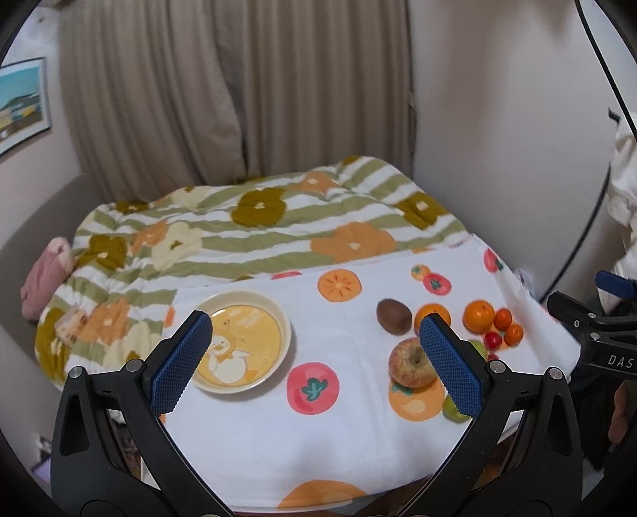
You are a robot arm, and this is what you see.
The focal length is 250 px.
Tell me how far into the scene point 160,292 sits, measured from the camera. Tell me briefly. It's 712 mm away.
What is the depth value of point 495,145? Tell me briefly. 740 mm.
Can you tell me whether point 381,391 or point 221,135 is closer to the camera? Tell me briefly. Should be point 381,391.
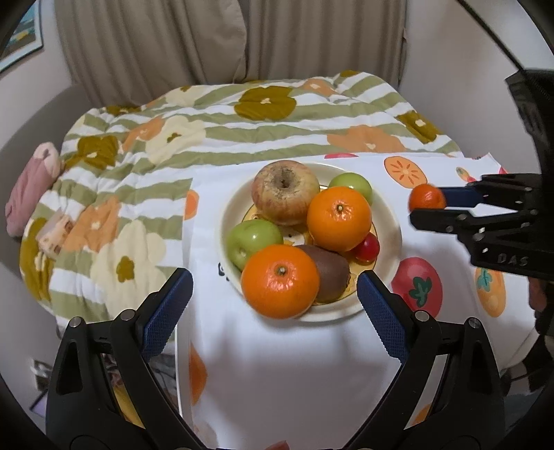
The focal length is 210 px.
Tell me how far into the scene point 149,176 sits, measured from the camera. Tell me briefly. It's 613 mm away.
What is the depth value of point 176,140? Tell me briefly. 686 mm.
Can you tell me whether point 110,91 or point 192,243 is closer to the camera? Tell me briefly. Should be point 192,243.
